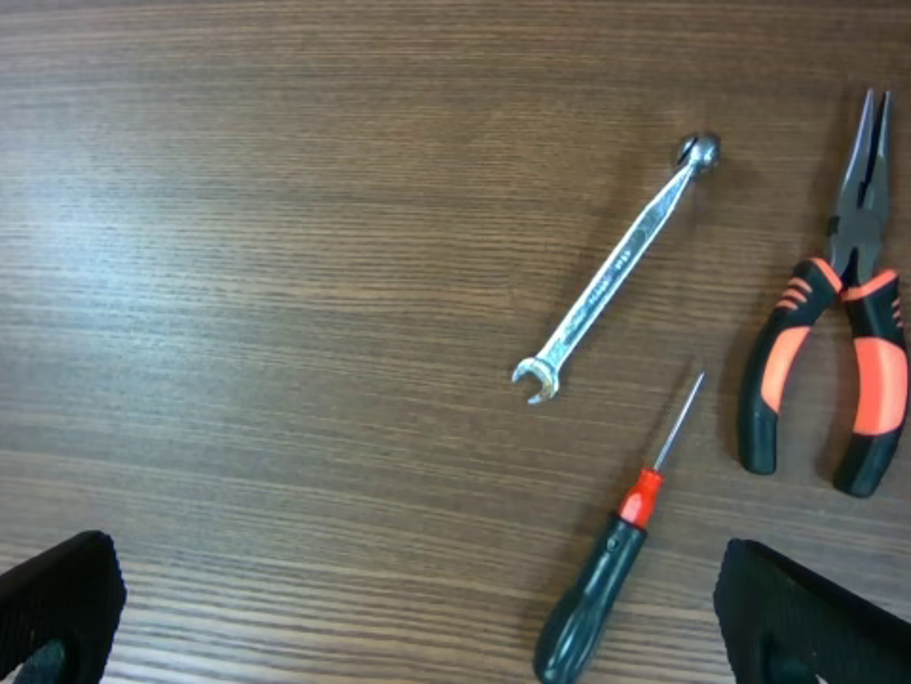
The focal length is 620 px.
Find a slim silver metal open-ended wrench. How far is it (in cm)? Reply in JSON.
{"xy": [617, 265], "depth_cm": 25.5}
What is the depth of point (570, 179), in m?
0.28
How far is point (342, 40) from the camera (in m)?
0.30
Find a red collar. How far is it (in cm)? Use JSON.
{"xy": [640, 498], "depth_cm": 25.4}
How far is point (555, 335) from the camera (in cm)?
26.6
